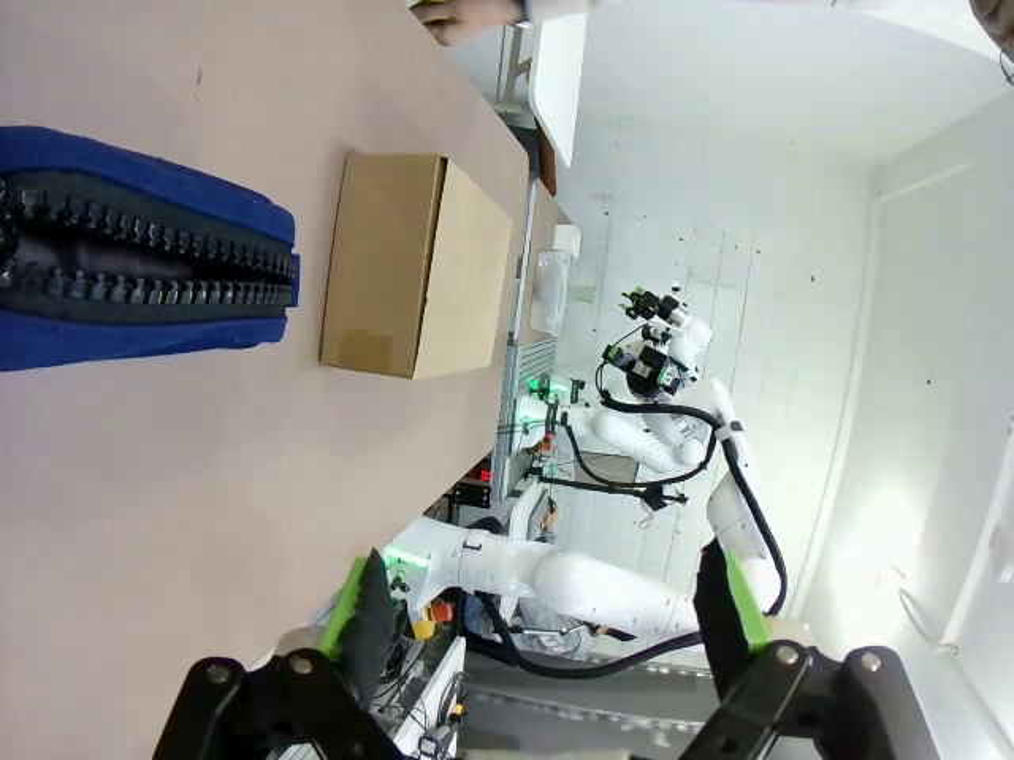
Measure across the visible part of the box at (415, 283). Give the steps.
Physical size: about 17.6 cm
Edges: (402, 375), (434, 156)
Apparent size = sqrt((434 - 402)^2 + (375 - 156)^2) = 221 px
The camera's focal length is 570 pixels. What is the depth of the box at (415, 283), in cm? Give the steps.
Distance from the camera = focal length * physical size / apparent size = 570 * 17.6 / 221 = 45.4 cm
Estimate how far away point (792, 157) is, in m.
2.962
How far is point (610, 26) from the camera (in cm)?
200.3
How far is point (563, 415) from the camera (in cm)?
222.3
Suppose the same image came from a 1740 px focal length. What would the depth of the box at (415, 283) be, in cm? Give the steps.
Distance from the camera = focal length * physical size / apparent size = 1740 * 17.6 / 221 = 138.6 cm
